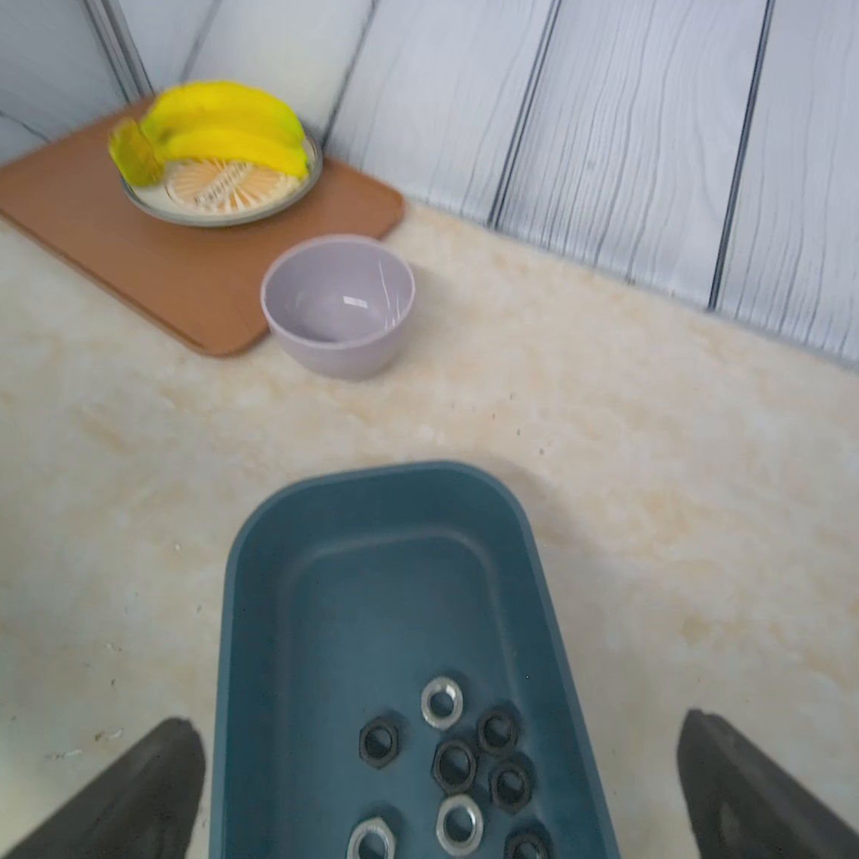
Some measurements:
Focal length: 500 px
[request] My camera shows the black nut at x=455, y=763; should I move up or down in this frame to point straight at it?
[reply] Down.
[request] How far apart are the fingertips and the shiny silver nut at x=440, y=694? Roughly is fine. Write numbers in words.
[reply] Two hundred thirteen millimetres.
[request] Find the left/right offset of the black nut at x=455, y=763 relative to the tips of the gripper. Roughly is fine. Write numbers in words.
[reply] Five millimetres right.
